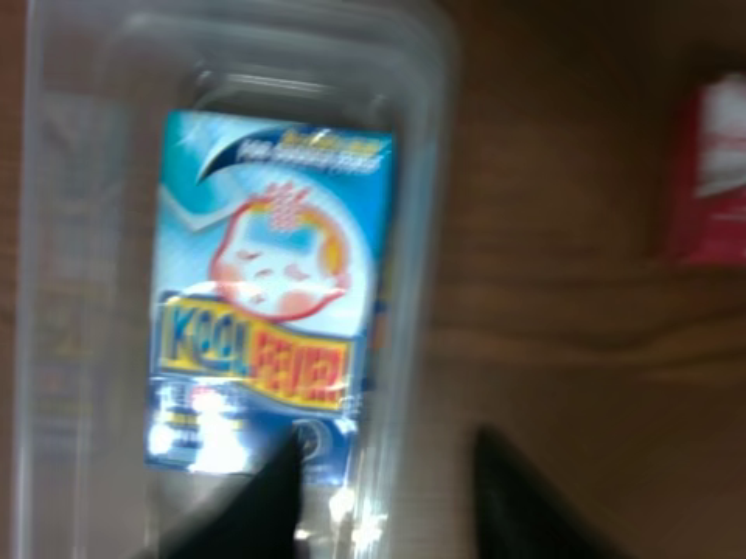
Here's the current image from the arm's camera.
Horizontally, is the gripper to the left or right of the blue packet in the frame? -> right
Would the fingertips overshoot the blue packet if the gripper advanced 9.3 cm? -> no
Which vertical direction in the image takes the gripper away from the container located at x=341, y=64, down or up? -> down
